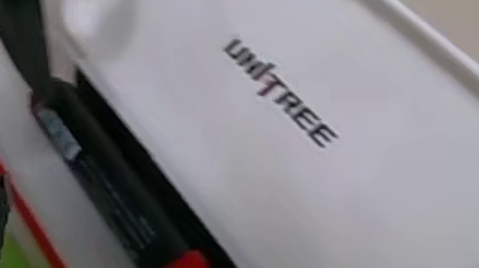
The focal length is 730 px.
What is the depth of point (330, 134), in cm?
19.6
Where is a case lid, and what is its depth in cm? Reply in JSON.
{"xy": [331, 139], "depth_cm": 19.5}
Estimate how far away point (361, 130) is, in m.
0.190
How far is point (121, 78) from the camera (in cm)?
24.9
